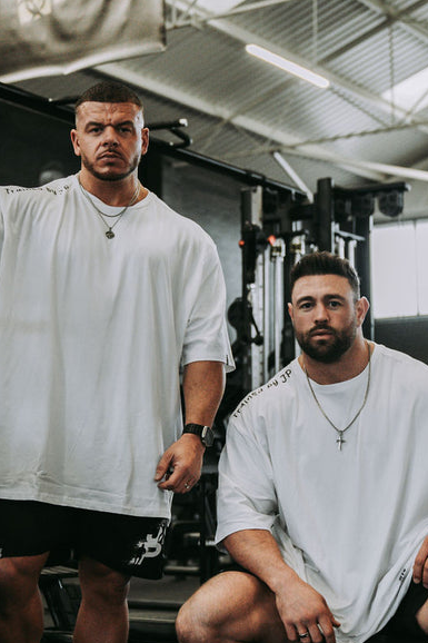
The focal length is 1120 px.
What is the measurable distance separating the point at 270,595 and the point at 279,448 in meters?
0.28

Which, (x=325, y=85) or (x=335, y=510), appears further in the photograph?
(x=325, y=85)

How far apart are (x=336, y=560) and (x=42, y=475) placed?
548 mm

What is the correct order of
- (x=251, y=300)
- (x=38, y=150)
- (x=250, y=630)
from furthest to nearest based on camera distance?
(x=38, y=150), (x=251, y=300), (x=250, y=630)

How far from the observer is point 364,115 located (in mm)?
12924

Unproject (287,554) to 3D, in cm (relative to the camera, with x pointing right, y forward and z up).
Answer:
(14, 205, -43)

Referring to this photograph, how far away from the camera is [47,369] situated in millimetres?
2051

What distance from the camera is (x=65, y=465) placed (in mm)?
2030

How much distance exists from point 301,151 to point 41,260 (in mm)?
11027

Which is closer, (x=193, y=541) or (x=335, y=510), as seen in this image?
(x=335, y=510)

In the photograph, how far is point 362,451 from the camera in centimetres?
204

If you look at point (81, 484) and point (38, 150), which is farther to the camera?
point (38, 150)

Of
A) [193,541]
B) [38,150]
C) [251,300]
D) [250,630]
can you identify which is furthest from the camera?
[38,150]

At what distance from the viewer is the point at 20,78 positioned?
4193mm

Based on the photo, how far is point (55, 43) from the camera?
4071 millimetres

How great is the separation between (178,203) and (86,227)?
10095 mm

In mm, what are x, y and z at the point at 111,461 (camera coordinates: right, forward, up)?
(-186, 2039, -254)

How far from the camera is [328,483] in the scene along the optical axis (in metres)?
2.05

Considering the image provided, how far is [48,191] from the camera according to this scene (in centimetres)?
215

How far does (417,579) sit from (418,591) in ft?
0.20

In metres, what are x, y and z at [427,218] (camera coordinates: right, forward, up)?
(2.79, 14.74, 1.34)

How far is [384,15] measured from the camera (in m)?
11.3

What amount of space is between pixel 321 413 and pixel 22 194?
0.70 metres
